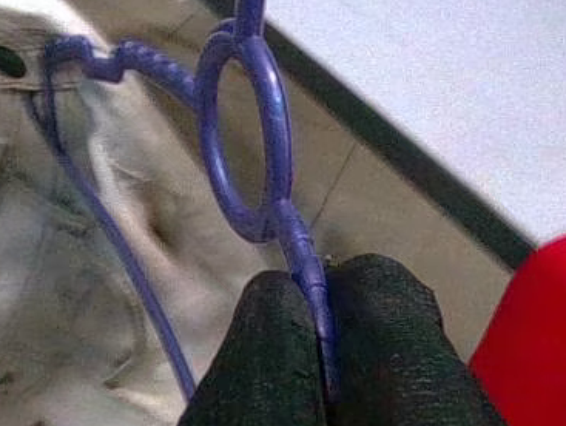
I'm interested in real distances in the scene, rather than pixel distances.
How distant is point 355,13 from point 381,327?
0.21 meters

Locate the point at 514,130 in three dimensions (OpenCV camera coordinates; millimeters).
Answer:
(80, -29, 218)

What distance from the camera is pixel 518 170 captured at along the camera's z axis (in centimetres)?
20.3

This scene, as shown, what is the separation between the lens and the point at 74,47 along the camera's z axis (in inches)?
8.15

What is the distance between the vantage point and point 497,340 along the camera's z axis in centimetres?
18.4

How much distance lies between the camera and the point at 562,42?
0.885ft

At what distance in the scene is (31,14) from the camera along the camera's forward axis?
0.20 metres

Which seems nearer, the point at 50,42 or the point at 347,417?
the point at 347,417

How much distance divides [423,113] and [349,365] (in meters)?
0.16

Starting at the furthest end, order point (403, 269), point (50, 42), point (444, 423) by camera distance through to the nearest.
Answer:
point (50, 42) > point (403, 269) > point (444, 423)

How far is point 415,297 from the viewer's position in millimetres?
80

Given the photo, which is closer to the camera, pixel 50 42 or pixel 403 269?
pixel 403 269

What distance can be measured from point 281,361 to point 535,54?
0.758ft

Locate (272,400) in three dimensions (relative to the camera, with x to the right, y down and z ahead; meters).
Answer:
(-0.001, 0.019, 0.063)

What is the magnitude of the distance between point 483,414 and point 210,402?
0.092 feet

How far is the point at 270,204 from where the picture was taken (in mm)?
107

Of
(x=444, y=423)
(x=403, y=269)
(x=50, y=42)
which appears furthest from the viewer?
(x=50, y=42)

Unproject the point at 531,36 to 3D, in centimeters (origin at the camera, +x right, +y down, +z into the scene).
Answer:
(10.6, -7.6, 27.0)

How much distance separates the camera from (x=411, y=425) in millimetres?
60

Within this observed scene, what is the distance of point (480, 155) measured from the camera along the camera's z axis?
0.20 meters

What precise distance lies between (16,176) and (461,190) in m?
0.19

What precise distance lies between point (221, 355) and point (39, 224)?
0.807ft
